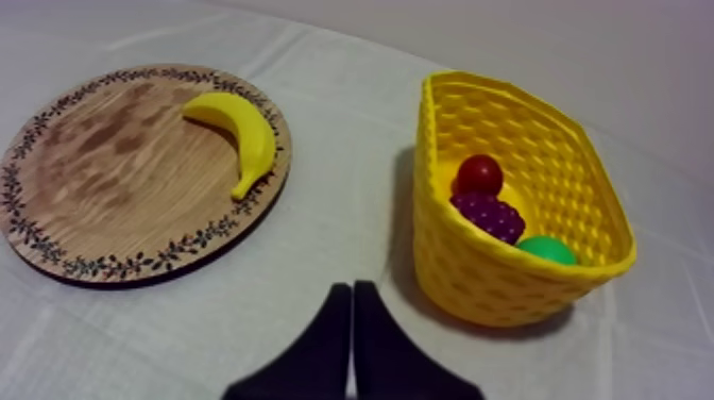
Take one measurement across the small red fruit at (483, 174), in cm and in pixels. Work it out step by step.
Actual span ~ 4.5 cm
Edge pixels: (457, 173), (503, 175)
Span in the image = sqrt((503 - 457)**2 + (175 - 173)**2) = 46 px
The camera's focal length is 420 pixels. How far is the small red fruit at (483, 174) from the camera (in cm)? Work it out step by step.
Distance = focal length * actual span / span in the image = 420 * 4.5 / 46 = 41.1 cm
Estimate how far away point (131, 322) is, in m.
0.242
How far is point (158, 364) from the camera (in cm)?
22.9
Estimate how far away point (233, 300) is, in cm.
27.6
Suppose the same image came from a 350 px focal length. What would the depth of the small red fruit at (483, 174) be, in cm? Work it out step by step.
Distance = focal length * actual span / span in the image = 350 * 4.5 / 46 = 34.2 cm
